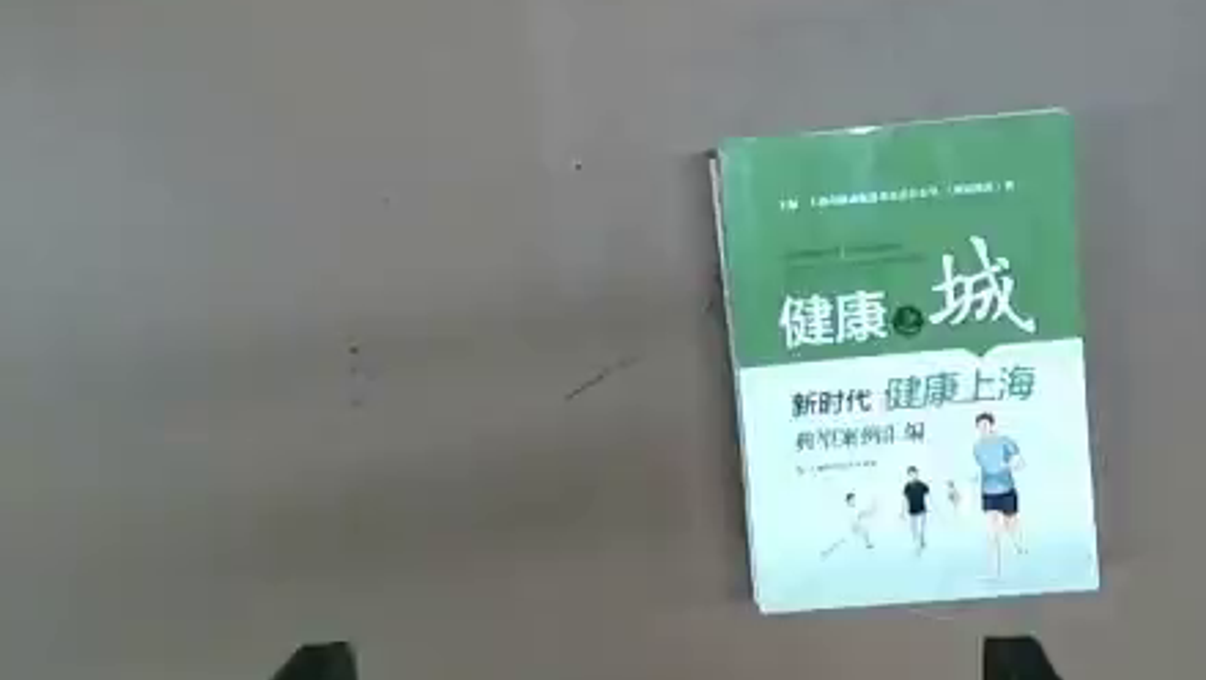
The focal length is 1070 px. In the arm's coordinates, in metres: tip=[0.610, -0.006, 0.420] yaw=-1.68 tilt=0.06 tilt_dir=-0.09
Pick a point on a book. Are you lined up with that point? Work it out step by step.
Book: at (903, 261)
Going straight down, the gripper lands at: (725, 329)
Gap right in the image ≈ 0.088 m
Gap up in the image ≈ 0.038 m
Image right, in the arm's axes = (cos(yaw), sin(yaw)) = (cos(-1.68), sin(-1.68)) = (-0.109, -0.994)
Image up, in the arm's axes = (-sin(yaw), cos(yaw)) = (0.994, -0.109)
Move = gap right × image right + gap up × image up = 0.088 × (-0.109, -0.994) + 0.038 × (0.994, -0.109) = (0.028, -0.092) m
Goal = tip + move = (0.610, -0.006) + (0.028, -0.092) = (0.638, -0.098) m
Distance to move = √(0.028² + (-0.092)²) = 0.096 m
Lined up (within 0.02 m)? 0.096 ≥ 0.02, so no
